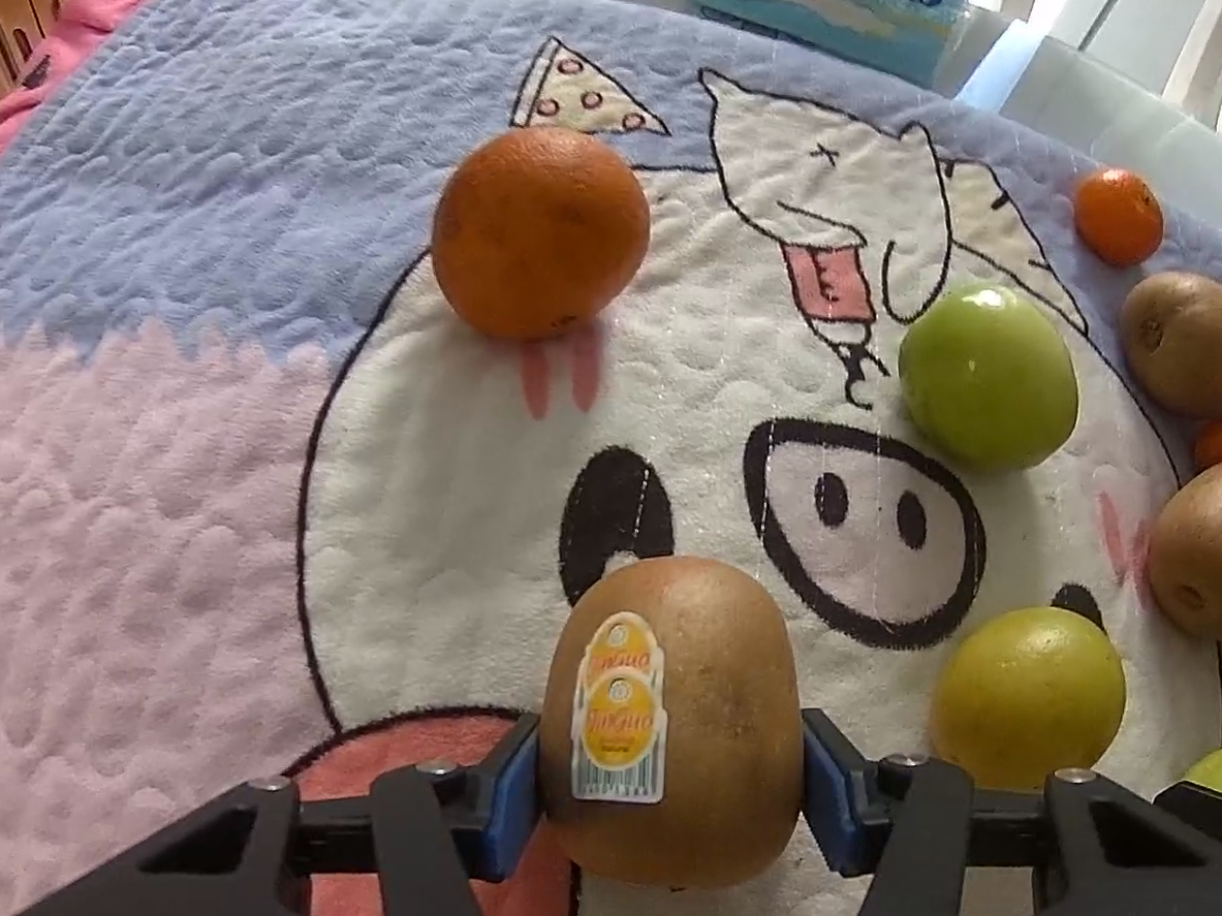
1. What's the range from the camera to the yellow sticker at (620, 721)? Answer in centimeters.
Looks like 12.4 cm.
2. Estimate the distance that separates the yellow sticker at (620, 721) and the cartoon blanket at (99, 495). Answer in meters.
Approximately 0.152 m.
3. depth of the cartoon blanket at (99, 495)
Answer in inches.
Somewhere near 6.3 in.
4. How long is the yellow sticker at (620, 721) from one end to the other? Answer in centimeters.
Looks like 3.3 cm.
